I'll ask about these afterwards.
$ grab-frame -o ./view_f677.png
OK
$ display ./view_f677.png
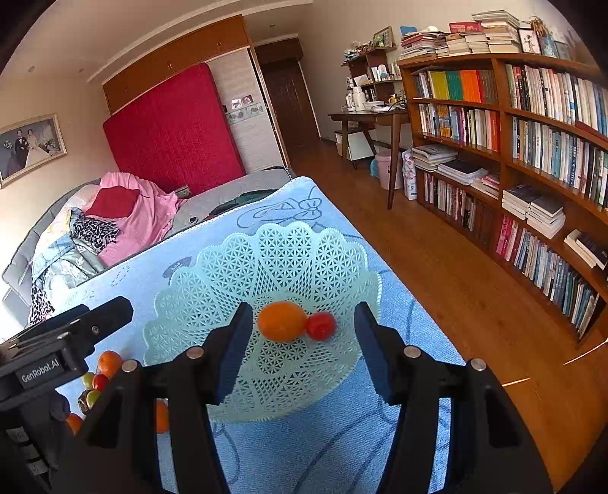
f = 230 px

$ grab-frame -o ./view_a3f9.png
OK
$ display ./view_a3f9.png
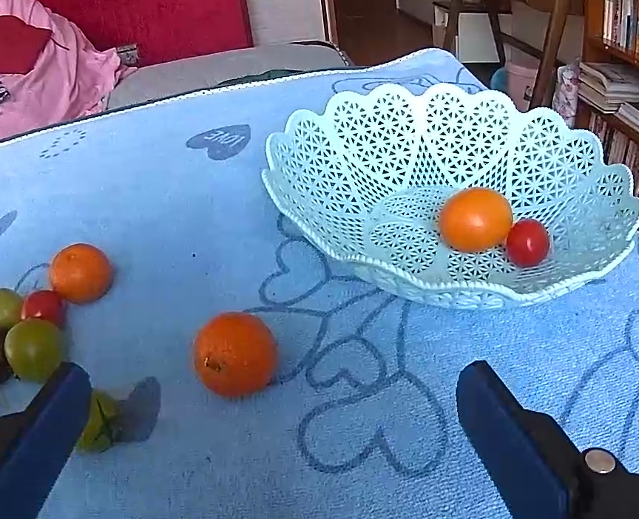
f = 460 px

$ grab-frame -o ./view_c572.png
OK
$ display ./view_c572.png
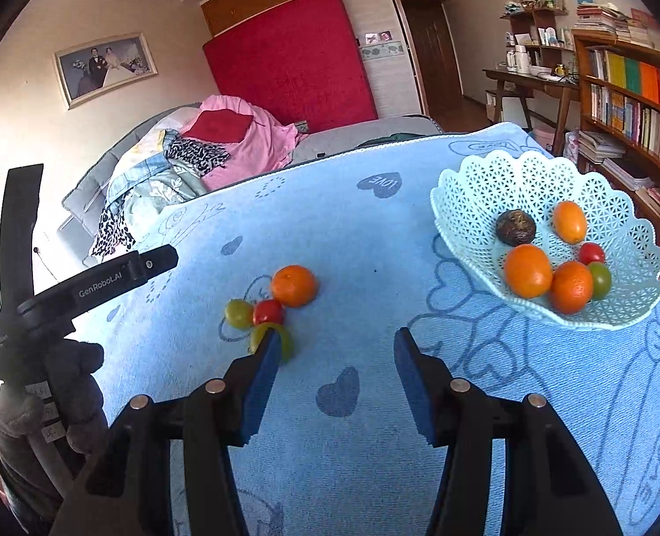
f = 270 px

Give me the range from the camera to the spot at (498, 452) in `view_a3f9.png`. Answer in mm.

87

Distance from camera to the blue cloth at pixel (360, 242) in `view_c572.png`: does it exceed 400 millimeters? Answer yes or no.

no

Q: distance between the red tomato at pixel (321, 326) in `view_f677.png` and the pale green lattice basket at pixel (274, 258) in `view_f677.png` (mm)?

109

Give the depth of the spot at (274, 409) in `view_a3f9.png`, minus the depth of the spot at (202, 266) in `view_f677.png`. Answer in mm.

-63

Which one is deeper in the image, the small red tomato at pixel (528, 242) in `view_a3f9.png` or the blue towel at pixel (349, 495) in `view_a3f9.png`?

small red tomato

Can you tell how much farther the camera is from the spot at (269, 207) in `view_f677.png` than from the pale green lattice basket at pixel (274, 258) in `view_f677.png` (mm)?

168

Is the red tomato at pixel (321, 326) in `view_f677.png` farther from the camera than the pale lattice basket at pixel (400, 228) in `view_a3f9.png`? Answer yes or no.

no

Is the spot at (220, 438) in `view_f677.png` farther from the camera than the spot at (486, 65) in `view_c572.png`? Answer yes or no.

no

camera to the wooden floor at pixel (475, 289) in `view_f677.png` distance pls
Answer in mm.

920

